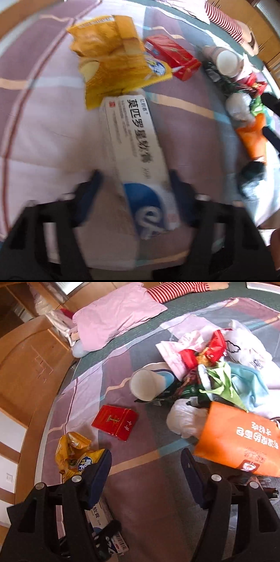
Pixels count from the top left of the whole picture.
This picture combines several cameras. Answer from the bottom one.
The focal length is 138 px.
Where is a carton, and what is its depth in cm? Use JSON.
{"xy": [102, 517], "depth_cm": 16.3}
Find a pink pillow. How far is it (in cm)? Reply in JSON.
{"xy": [116, 318], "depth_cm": 55.5}
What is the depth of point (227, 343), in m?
0.173
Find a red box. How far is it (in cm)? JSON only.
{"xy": [116, 422], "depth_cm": 24.8}
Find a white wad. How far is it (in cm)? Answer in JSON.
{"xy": [185, 418], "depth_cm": 16.9}
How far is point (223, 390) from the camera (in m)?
0.160
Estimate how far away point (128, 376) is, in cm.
34.9
